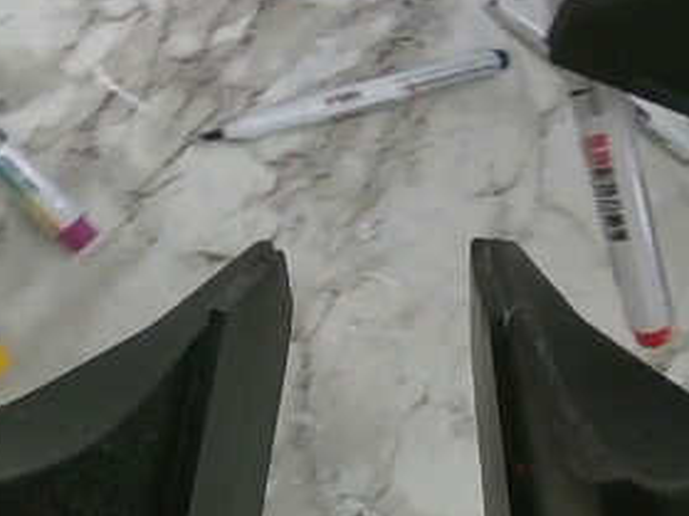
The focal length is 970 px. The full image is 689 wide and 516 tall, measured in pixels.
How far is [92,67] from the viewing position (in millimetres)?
299

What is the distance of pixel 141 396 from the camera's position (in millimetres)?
90

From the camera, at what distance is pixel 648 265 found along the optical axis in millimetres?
192

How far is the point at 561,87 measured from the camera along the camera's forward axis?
40.1cm

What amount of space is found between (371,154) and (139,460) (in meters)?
0.277

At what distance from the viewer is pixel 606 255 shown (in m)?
0.398

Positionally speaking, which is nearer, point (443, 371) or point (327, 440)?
point (327, 440)

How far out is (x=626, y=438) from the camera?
2.93 inches

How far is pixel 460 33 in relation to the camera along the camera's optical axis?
1.239ft

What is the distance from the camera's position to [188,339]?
10.4 centimetres

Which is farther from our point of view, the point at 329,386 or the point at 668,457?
the point at 329,386

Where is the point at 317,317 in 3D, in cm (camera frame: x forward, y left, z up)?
(32.7, 0.8, -1.9)

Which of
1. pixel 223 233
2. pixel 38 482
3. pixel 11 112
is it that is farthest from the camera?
pixel 223 233

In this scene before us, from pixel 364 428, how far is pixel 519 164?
0.409ft

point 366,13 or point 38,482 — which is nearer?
point 38,482

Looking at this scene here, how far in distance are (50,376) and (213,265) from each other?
0.192 feet

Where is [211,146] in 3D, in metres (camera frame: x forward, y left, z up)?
(0.316, 0.043, 0.036)

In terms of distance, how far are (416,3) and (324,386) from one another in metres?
0.151

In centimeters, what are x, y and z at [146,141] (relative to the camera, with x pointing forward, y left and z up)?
(30.5, 6.1, 3.6)

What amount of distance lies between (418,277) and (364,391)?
0.150 feet

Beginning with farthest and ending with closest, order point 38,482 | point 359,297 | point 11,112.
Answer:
1. point 359,297
2. point 11,112
3. point 38,482

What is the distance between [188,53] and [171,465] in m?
0.248

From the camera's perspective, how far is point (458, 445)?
34.6 centimetres
